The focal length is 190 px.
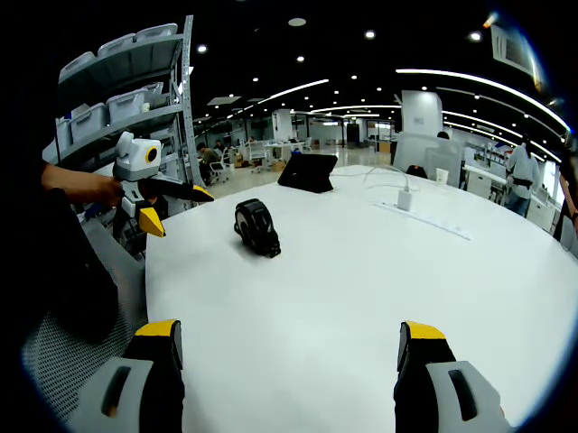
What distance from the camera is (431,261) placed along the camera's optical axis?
0.268m

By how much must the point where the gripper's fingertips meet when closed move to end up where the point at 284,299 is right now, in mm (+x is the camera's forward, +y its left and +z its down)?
(111, 13, 28)

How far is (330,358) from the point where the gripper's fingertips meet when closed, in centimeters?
8.2

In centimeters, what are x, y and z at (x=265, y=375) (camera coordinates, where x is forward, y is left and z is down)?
(14.4, 2.5, 14.0)

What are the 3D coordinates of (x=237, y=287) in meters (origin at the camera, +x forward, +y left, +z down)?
(0.260, 0.077, 0.083)

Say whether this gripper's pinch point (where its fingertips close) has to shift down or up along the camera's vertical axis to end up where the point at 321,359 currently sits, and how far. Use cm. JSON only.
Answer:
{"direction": "down", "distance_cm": 6.7}

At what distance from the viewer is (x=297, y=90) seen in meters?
4.500

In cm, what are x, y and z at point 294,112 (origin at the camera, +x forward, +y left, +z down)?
(498.4, -9.9, -353.8)

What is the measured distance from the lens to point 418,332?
78mm

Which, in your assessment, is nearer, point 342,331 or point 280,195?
point 342,331

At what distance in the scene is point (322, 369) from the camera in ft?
0.481

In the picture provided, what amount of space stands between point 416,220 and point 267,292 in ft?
1.304

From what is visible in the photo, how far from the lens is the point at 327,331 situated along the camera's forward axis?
0.616 feet

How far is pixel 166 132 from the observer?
1.530 meters

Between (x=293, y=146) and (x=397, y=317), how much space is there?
5.137 metres

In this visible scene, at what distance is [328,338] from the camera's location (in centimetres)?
17.9

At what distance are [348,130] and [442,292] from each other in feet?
19.245

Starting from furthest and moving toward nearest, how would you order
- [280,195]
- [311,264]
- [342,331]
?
1. [280,195]
2. [311,264]
3. [342,331]

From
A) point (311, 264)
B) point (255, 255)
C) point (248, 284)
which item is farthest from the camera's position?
point (255, 255)

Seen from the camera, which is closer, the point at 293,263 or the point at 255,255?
the point at 293,263

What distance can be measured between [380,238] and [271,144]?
4946 mm

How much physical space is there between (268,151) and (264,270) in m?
5.014

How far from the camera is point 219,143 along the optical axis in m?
4.767

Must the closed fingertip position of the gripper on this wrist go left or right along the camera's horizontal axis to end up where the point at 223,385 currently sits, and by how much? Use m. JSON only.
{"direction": "left", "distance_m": 0.070}

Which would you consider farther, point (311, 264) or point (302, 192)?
point (302, 192)

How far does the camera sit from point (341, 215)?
0.456 metres

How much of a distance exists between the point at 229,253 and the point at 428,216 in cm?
49.9
